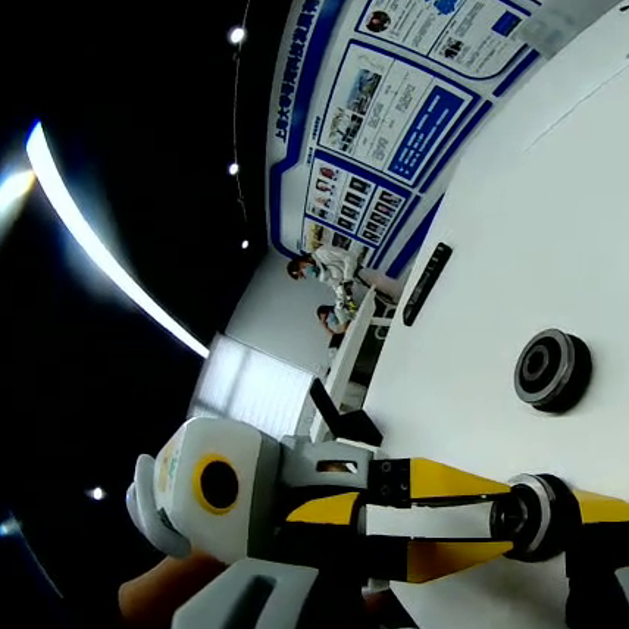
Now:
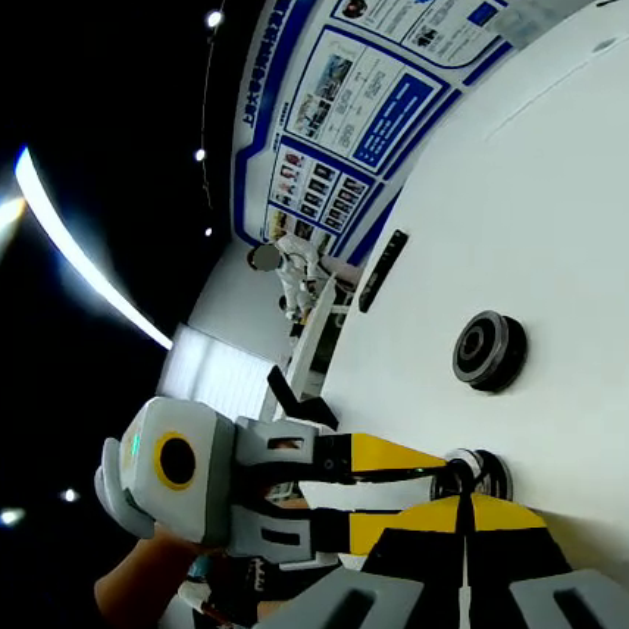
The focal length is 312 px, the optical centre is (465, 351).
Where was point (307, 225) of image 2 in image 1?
[345, 238]
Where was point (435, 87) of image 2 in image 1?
[466, 99]
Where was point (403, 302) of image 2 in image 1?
[452, 316]
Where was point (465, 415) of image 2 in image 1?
[527, 437]
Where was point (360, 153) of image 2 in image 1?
[395, 166]
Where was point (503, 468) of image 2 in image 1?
[571, 492]
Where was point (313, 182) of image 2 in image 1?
[349, 196]
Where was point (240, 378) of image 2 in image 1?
[278, 389]
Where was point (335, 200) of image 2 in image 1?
[372, 213]
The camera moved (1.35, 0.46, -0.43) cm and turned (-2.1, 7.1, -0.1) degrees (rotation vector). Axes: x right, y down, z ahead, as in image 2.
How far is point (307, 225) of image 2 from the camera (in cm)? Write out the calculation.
In image 1: (345, 238)
Lens distortion: too large to triangulate
Depth ≈ 303.6 cm
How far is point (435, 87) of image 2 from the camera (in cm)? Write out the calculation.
In image 1: (466, 99)
Lens distortion: too large to triangulate
Depth ≈ 156.5 cm
